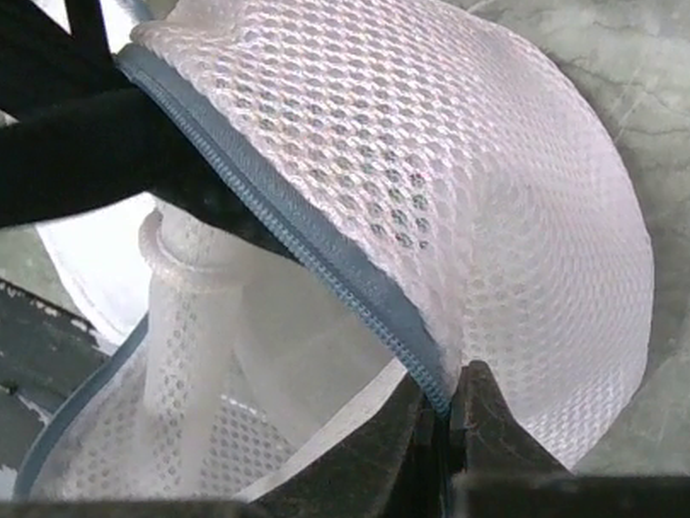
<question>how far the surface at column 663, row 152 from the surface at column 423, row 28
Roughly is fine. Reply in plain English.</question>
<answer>Straight-line distance, the surface at column 663, row 152 to the surface at column 423, row 28: 3 inches.</answer>
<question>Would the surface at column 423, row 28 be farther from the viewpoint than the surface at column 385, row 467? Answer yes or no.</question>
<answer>yes</answer>
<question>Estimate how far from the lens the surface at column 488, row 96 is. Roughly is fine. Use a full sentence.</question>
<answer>The surface at column 488, row 96 appears at a camera distance of 6 inches.</answer>
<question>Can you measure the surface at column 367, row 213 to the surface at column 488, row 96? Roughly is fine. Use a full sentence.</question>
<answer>Measured point to point, the surface at column 367, row 213 and the surface at column 488, row 96 are 2 inches apart.</answer>
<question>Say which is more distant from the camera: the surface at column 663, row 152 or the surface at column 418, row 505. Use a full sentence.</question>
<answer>Between the surface at column 663, row 152 and the surface at column 418, row 505, the more distant from the lens is the surface at column 663, row 152.</answer>
